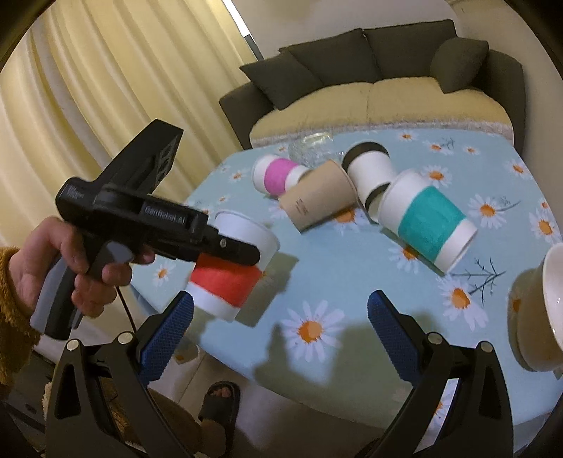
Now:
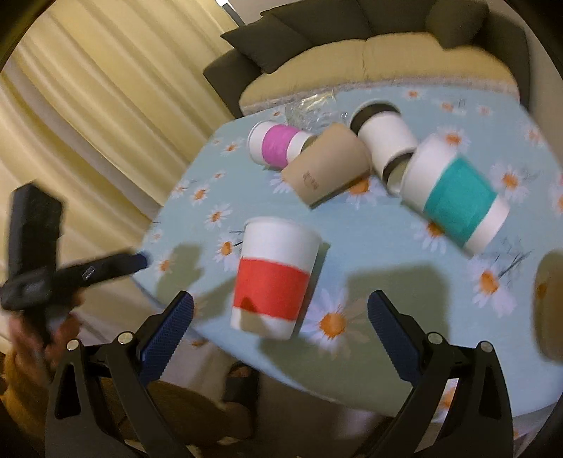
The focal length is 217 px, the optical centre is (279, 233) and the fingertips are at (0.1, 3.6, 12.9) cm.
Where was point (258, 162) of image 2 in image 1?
[260, 190]
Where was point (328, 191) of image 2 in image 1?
[317, 218]
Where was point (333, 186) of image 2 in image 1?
[322, 214]
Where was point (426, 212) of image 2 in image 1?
[400, 236]
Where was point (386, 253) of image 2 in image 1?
[363, 272]
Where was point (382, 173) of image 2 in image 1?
[364, 203]
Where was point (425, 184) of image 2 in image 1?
[398, 209]
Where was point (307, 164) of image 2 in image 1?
[300, 192]
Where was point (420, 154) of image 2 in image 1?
[395, 184]
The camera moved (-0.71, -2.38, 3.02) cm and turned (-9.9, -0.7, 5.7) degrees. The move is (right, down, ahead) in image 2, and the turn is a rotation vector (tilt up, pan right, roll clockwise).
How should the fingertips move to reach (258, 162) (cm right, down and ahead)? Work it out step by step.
In image 1: (260, 190)
Lens distortion: too large to triangulate
Estimated depth ≈ 31.3 cm
Right of the camera ≈ -3.1 cm
Down from the camera ≈ -10.7 cm
From the fingertips = (right, down, depth) − fingertips = (-3.1, -10.7, 31.3) − (0.1, 3.6, 12.9) = (-3.2, -14.3, 18.4) cm
Between the fingers? no
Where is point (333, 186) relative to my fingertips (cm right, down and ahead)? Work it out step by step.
In image 1: (322, 214)
Lens distortion: small
With the camera's turn undone = (322, 214) rotated by (9.9, 0.7, -5.7) degrees = (322, 171)
Parallax in y = 171 − 186 = -15 px
Pixels from centre = 171 − 233 = -62 px
Depth = (focal length × move down − pixels from centre × move ahead) / parallax = (217 × (-2.38) − (-62) × 3.02) / (-15) = (-516.46 − (-187.24)) / (-15) = -329.22 / (-15) = 21.9 cm
Right of the camera ≈ 5.7 cm
Down from the camera ≈ -4.9 cm
From the fingertips = (right, down, depth) − fingertips = (5.7, -4.9, 21.9) − (0.1, 3.6, 12.9) = (5.6, -8.5, 9.0) cm
Between the fingers? no
